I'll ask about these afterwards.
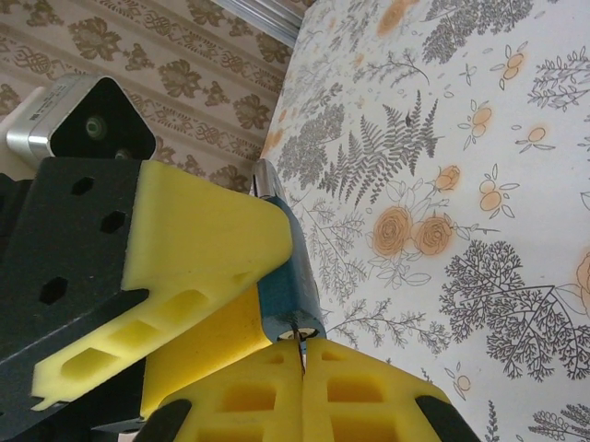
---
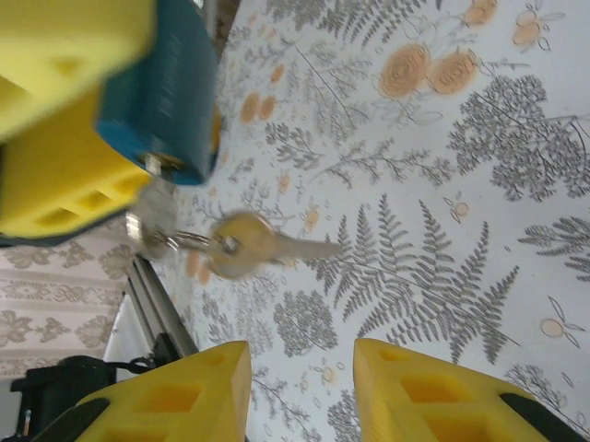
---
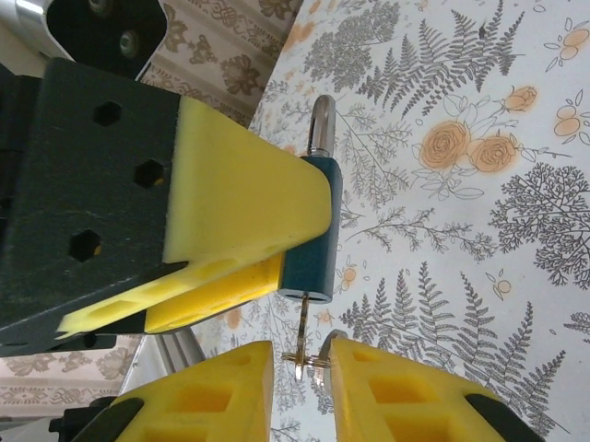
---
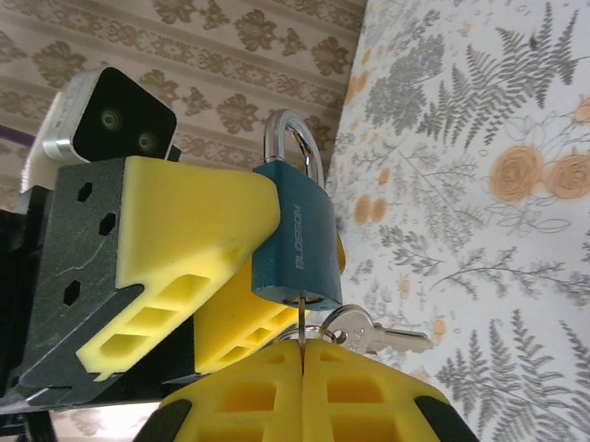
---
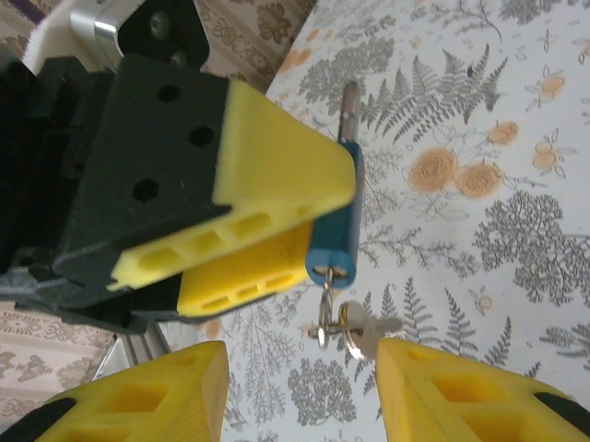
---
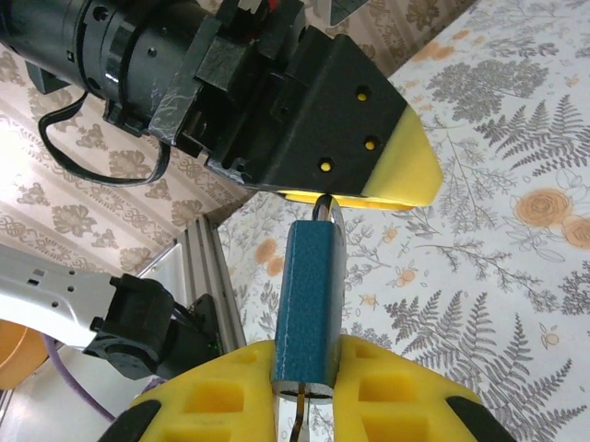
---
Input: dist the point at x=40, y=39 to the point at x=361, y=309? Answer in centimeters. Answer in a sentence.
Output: My estimate is 31.7 cm.
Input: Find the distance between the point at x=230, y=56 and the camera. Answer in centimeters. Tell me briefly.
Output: Looks like 11.4 cm.
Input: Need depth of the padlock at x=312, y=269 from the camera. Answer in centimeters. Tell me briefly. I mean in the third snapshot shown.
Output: Maybe 8.4 cm.
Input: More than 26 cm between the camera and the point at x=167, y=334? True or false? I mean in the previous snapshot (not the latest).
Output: True.
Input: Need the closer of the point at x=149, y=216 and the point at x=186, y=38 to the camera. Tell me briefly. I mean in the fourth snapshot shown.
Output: Looks like the point at x=149, y=216.
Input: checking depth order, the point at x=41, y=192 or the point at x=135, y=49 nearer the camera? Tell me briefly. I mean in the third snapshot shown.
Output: The point at x=41, y=192, it seems.
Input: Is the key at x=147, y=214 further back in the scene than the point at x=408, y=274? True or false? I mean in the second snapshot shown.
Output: False.
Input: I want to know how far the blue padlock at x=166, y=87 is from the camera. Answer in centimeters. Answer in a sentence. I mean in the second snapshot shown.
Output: The depth is 7.0 cm.
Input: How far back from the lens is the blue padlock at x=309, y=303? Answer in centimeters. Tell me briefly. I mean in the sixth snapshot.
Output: Maybe 7.6 cm.
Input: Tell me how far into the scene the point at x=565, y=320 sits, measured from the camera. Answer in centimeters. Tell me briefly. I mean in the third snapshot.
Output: Approximately 18.6 cm.
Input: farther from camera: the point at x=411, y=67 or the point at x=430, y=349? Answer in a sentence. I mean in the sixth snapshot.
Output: The point at x=411, y=67 is farther.
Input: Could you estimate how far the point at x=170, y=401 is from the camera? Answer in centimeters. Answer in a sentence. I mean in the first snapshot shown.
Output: Its depth is about 6.4 cm.
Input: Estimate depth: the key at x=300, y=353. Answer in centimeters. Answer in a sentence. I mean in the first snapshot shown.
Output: That's 8.1 cm.
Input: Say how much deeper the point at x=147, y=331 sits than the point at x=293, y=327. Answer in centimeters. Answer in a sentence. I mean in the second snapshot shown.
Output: The gap is 23.5 cm.
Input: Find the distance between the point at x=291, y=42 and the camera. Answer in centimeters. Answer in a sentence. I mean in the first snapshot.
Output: The depth is 70.5 cm.
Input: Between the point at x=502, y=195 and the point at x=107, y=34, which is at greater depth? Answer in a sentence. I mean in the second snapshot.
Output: The point at x=502, y=195 is deeper.
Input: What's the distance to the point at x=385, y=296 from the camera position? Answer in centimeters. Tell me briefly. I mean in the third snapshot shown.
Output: Maybe 27.6 cm.
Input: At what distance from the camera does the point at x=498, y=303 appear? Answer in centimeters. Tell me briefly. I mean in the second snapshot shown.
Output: Depth: 18.0 cm.
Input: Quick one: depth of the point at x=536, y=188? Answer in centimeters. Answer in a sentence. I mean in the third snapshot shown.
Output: That's 21.6 cm.
